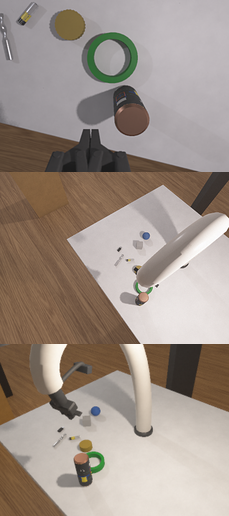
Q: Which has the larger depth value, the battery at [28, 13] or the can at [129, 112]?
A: The battery.
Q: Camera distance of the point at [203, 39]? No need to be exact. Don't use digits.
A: Thirty-nine centimetres.
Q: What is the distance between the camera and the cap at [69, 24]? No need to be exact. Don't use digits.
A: Thirty-five centimetres.
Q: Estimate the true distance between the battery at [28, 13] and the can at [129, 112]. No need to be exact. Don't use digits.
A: Twenty-eight centimetres.
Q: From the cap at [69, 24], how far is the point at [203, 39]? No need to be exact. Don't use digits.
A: Twenty-seven centimetres.
